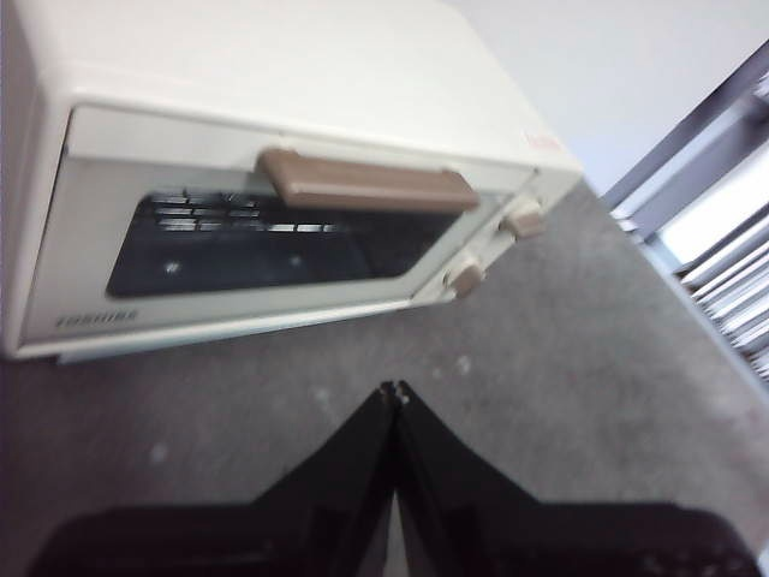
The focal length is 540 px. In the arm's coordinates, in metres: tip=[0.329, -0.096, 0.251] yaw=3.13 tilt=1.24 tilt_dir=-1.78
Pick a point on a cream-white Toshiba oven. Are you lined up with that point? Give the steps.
Cream-white Toshiba oven: at (228, 167)
Going straight down, the gripper lands: below the picture
Gap right in the picture ≈ -0.055 m
Gap up in the picture ≈ 0.150 m
Picture right, in the arm's axes = (cos(yaw), sin(yaw)) = (cos(3.13), sin(3.13)) = (-1.000, 0.012)
Picture up, in the arm's axes = (-sin(yaw), cos(yaw)) = (-0.012, -1.000)
Move = gap right * picture right + gap up * picture up = -0.055 * (-1.000, 0.012) + 0.150 * (-0.012, -1.000) = (0.053, -0.151) m
New position = tip + move = (0.329, -0.096) + (0.053, -0.151) = (0.382, -0.247) m
Length of the move = sqrt(0.053^2 + (-0.151)^2) = 0.160 m
Lined up (within 0.02 m)? 0.160 >= 0.02, so no
